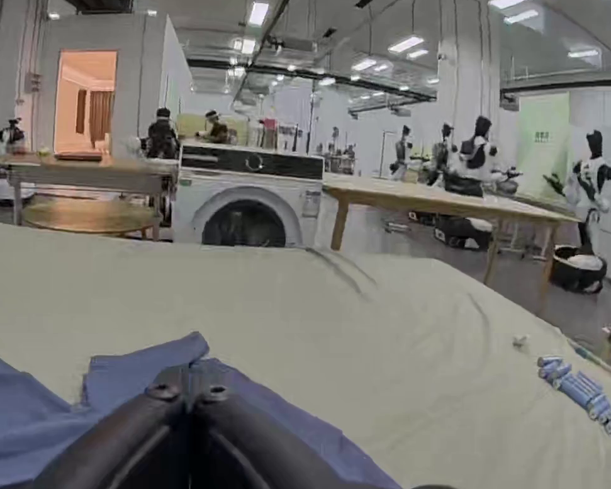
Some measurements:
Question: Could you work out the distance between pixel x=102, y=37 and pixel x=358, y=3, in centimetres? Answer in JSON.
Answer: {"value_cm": 649.0}

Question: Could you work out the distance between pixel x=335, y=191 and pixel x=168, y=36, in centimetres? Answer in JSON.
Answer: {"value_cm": 587.2}

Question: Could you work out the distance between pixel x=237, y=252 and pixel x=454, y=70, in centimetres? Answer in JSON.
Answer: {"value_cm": 666.4}

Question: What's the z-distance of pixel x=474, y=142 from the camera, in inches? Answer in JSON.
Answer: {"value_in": 157.8}

